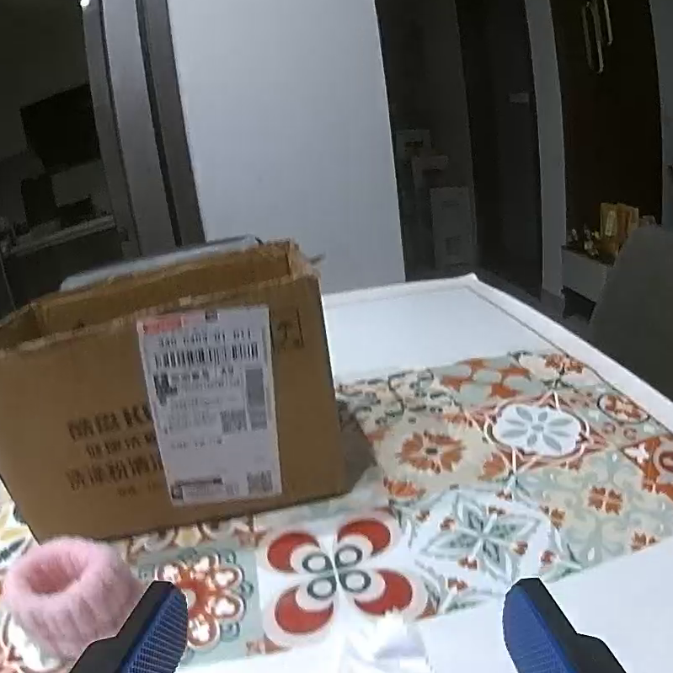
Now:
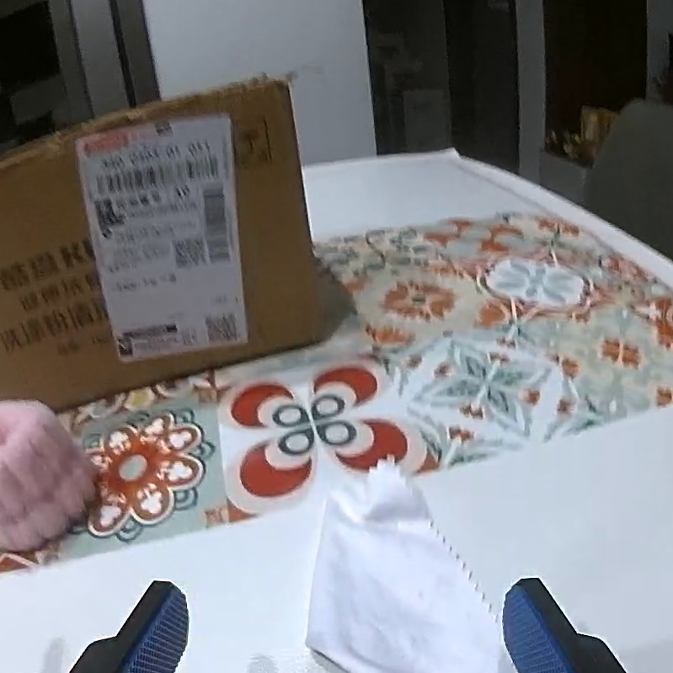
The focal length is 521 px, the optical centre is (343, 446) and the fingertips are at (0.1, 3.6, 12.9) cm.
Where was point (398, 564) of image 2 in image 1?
out of view
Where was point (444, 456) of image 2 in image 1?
[441, 603]
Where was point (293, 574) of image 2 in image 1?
out of view
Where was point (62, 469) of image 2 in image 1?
[126, 601]
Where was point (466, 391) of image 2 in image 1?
[465, 543]
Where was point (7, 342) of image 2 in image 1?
[72, 480]
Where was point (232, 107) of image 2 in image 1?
[269, 299]
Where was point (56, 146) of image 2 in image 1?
[118, 324]
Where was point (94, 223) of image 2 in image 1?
[152, 392]
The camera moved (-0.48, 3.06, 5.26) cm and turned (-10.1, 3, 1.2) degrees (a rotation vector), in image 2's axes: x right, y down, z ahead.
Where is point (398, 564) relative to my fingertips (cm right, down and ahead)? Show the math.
Match in image 1: out of view, so can't triangulate
Depth ≈ 18.4 cm
Right of the camera = (x - centre x) * depth / focal length = (398 - 343) * 18.4 / 521 = 1.9 cm
Down from the camera = (y - centre y) * depth / focal length = (564 - 446) * 18.4 / 521 = 4.2 cm
Offset = (right, down, depth) - fingertips = (1.9, 4.2, 18.4) - (0.1, 3.6, 12.9) = (1.8, 0.6, 5.5) cm
Would the fingertips close on that exact spot? no
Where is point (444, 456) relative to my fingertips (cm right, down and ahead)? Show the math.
Match in image 1: (441, 603)
Lens distortion: too large to triangulate
Depth ≈ 22.4 cm
Right of the camera = (x - centre x) * depth / focal length = (444 - 343) * 22.4 / 521 = 4.3 cm
Down from the camera = (y - centre y) * depth / focal length = (456 - 446) * 22.4 / 521 = 0.4 cm
Offset = (right, down, depth) - fingertips = (4.3, 0.4, 22.4) - (0.1, 3.6, 12.9) = (4.2, -3.2, 9.5) cm
Would the fingertips close on that exact spot? no
